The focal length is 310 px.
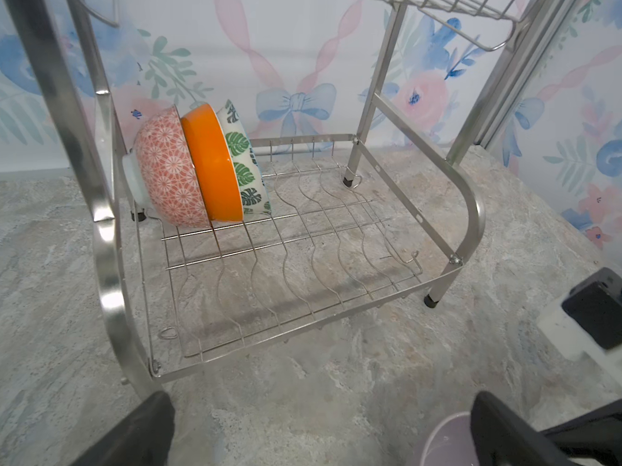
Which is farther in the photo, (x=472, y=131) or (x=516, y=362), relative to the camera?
(x=516, y=362)

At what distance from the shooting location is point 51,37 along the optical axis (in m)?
0.13

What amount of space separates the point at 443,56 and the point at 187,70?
18.12 inches

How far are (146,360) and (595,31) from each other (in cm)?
83.0

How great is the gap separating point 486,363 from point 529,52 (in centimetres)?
62.2

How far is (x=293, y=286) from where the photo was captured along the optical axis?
1.225 ft

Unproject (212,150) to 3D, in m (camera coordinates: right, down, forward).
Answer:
(-0.087, -0.068, 0.280)

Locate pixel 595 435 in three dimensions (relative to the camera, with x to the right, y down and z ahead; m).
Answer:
(0.173, 0.114, 0.181)

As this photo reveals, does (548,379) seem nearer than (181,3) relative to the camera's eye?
Yes

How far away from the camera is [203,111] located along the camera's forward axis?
29.5 cm

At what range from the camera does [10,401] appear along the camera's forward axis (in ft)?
0.85

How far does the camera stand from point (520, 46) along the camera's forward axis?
0.24m

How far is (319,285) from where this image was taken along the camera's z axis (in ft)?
1.25

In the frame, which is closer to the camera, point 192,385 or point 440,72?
point 192,385

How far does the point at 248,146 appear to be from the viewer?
28.7 centimetres

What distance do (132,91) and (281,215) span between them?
0.25m

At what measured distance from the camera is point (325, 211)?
472mm

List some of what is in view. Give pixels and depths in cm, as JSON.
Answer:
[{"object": "dish rack", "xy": [101, 213], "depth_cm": 19.4}, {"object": "green leaf-print bowl", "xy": [246, 164], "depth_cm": 29.0}, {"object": "orange bowl", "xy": [213, 168], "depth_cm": 28.1}, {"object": "pink-patterned bowl", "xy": [166, 170], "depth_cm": 27.0}]
